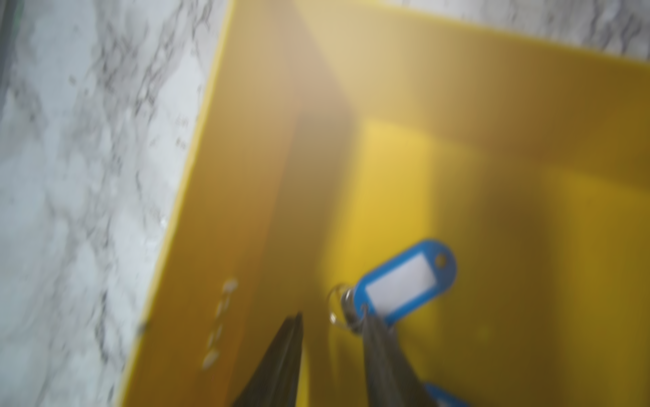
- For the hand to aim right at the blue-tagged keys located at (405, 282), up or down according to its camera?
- Head up to aim at the blue-tagged keys located at (405, 282).
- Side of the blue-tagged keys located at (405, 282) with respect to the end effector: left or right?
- I'm going with right.
